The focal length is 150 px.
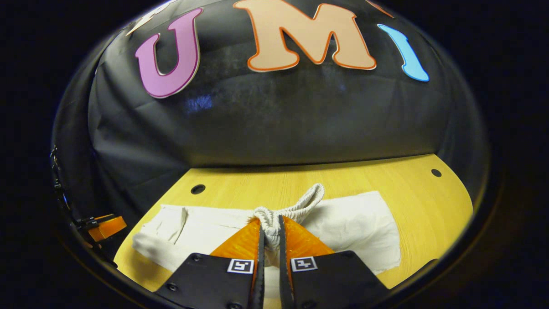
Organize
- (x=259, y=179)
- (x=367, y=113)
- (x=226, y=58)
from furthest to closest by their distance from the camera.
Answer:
1. (x=259, y=179)
2. (x=367, y=113)
3. (x=226, y=58)

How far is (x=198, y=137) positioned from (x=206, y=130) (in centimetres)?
4.0

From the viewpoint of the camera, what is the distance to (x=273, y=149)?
417 mm

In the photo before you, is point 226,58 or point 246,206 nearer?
point 226,58

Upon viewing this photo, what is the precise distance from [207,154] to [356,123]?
45.0 cm

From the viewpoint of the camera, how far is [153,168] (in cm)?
41.5

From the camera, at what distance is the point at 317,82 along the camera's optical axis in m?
0.278

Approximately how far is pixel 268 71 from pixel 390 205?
0.449 metres

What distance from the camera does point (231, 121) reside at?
35.8cm

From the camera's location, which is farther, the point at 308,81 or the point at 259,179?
the point at 259,179

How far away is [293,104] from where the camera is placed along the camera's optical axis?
0.322 m

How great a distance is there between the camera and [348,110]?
1.043 feet

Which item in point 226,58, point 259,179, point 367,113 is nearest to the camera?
point 226,58

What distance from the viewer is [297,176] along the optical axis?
0.427 metres

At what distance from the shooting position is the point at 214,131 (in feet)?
1.232

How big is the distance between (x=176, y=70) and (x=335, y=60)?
1.207 feet

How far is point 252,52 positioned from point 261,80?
0.077 metres

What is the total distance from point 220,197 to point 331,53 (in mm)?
477

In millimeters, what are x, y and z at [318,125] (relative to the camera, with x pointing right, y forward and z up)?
(113, 359, 85)

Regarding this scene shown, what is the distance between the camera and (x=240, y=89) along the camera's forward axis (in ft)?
0.987

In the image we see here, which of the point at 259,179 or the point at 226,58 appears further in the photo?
the point at 259,179

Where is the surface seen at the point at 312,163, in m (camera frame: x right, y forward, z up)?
(0.123, 0.460, -0.031)

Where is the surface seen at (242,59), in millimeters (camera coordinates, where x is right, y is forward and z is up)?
(-65, 243, 229)
